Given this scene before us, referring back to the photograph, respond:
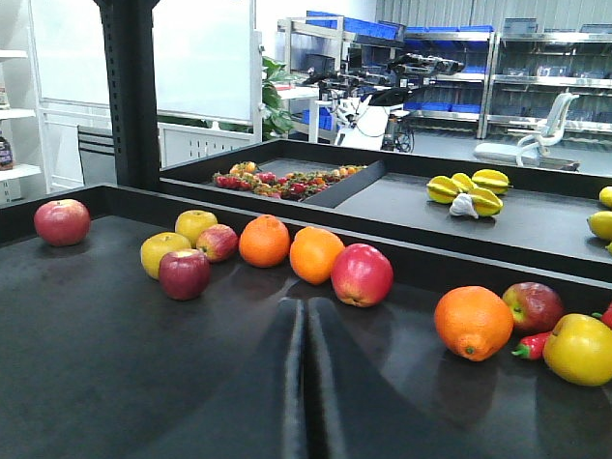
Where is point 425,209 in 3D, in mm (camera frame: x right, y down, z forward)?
(307, -52, 1226)

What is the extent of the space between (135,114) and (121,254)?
346 millimetres

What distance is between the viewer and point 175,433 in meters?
0.064

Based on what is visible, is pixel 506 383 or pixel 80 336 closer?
pixel 506 383

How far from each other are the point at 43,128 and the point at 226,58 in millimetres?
1233

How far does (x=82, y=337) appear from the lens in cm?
63.2

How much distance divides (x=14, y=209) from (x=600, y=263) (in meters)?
1.023

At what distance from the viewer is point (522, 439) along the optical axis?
49.3 centimetres

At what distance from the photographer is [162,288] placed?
2.395ft

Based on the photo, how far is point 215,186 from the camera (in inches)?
53.48

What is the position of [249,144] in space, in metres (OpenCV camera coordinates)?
(-0.198, -0.302, 1.693)

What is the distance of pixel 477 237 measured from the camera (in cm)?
85.5

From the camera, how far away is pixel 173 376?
565mm

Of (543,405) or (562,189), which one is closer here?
(543,405)

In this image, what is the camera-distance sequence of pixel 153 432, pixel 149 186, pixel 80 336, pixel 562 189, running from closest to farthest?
pixel 153 432 < pixel 80 336 < pixel 149 186 < pixel 562 189

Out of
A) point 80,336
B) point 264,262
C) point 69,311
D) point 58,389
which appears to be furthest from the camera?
point 264,262

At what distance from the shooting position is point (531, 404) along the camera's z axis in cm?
54.3

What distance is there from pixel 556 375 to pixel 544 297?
10.3 cm

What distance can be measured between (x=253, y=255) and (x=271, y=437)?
77.4 cm

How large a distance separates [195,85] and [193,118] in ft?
0.402

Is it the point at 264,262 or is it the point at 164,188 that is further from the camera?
the point at 164,188

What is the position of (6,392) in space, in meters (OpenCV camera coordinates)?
(-0.323, 0.176, 0.527)

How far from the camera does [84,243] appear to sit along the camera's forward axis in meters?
0.935
